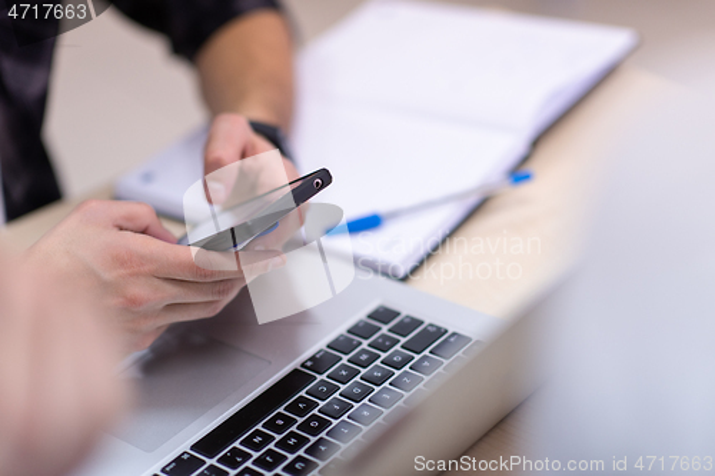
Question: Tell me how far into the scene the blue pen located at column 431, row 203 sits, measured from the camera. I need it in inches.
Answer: The camera is 29.7 inches from the blue pen located at column 431, row 203.

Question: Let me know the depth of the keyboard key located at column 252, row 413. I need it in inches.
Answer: Approximately 22.6 inches.

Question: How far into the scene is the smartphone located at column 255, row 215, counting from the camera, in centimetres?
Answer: 59.0 centimetres or so.

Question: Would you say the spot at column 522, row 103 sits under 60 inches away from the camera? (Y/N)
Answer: Y

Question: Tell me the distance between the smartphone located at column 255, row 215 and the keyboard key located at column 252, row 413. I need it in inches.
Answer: Somewhere around 4.6 inches.

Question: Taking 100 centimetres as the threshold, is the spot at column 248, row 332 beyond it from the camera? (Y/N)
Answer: N

